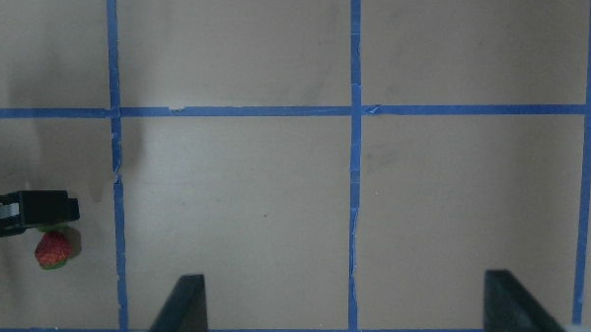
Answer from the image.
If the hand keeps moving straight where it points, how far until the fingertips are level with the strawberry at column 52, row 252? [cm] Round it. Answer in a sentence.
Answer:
Counting only the direction the gripper points, the strawberry at column 52, row 252 is ahead of the jaw tips by 28 centimeters.
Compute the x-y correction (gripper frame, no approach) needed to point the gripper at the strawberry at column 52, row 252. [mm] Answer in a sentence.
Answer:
The alignment correction needed for the strawberry at column 52, row 252 in the gripper frame is 266 millimeters to the left and 104 millimeters down.
